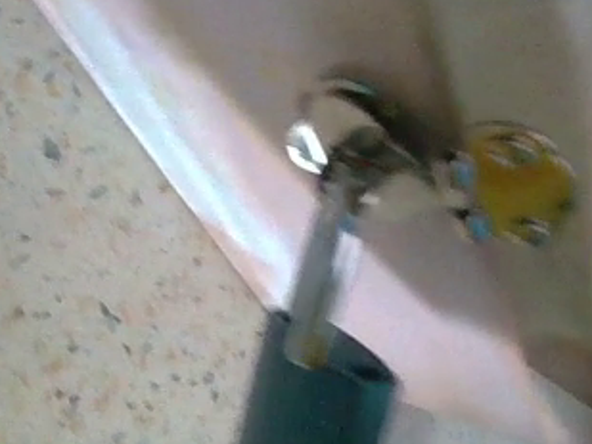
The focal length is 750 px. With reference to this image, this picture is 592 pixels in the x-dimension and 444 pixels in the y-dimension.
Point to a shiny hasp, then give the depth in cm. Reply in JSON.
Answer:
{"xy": [355, 146], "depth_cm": 9.7}

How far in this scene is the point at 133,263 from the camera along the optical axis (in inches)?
5.72

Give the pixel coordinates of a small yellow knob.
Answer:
(518, 180)

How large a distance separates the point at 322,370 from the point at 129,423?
0.067 metres

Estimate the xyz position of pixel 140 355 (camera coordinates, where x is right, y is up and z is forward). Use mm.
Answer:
(-31, -27, 152)

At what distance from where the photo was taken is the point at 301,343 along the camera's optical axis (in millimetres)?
102

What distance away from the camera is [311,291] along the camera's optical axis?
103 millimetres

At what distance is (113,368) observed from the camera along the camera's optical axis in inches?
5.76

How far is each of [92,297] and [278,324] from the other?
0.156ft

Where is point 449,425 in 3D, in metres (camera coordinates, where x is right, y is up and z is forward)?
(0.068, -0.090, 0.322)

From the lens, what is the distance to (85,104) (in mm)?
129

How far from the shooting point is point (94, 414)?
0.474 ft

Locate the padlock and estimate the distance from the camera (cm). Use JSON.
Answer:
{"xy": [315, 443], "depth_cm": 10.3}

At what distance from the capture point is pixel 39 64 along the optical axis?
120 millimetres

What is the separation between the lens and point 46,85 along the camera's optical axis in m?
0.122
